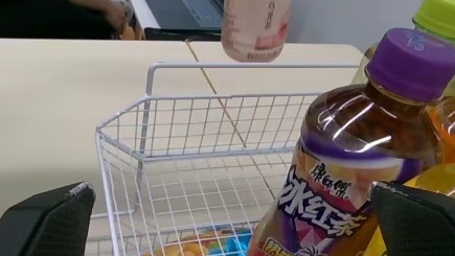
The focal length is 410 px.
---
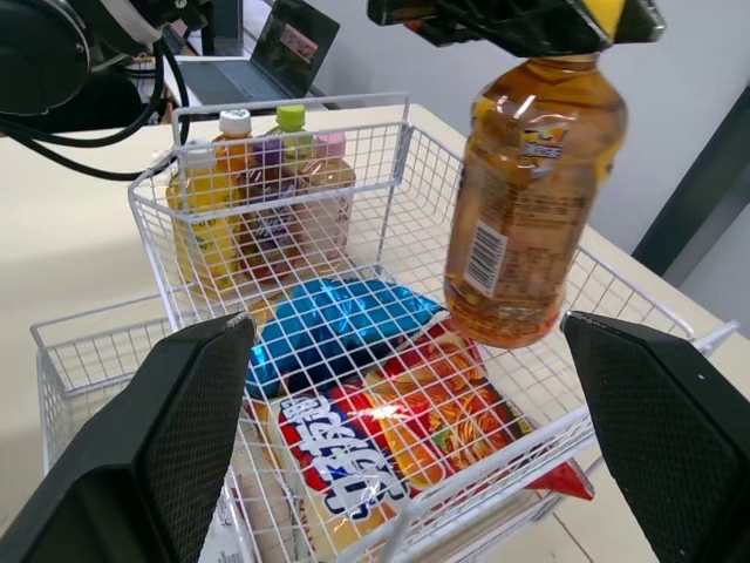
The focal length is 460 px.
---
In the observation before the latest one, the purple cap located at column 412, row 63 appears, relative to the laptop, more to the right.
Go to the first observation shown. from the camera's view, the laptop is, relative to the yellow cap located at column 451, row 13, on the left.
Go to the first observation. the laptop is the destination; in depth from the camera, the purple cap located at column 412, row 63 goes farther
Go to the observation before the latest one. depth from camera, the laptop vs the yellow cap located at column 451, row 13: farther
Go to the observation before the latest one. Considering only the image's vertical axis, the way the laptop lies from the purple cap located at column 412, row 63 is up.
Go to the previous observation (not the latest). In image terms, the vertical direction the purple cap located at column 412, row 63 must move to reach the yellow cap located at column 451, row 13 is up.
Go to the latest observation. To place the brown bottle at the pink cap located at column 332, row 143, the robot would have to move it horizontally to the left in the image.
